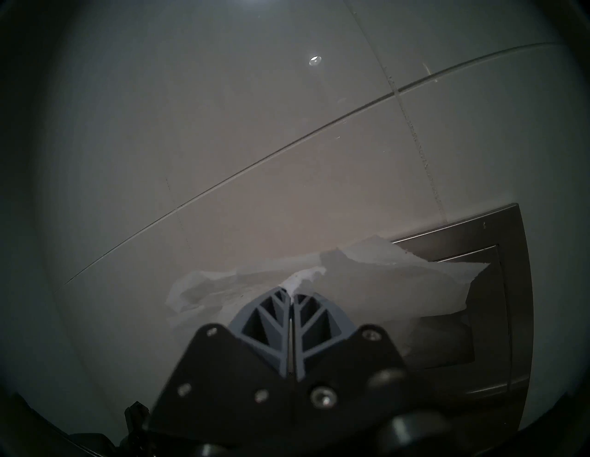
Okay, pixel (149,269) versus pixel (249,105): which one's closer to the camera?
pixel (249,105)
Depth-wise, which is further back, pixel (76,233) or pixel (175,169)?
pixel (76,233)
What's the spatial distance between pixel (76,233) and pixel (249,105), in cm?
59.2
